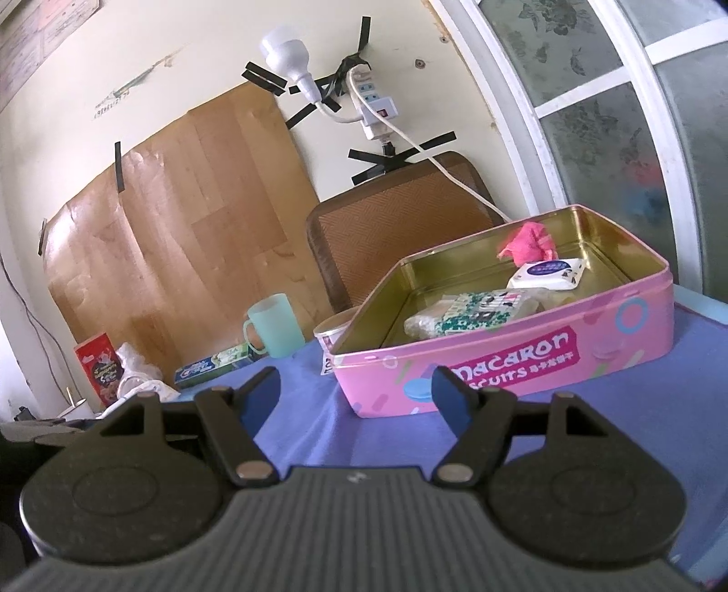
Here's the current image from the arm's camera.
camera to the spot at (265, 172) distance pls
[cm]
62.7
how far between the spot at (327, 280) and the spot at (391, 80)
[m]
0.434
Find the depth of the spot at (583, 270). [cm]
35.2
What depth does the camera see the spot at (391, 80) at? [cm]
60.0
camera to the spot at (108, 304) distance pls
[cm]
67.9
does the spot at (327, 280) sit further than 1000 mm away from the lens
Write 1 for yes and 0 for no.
0
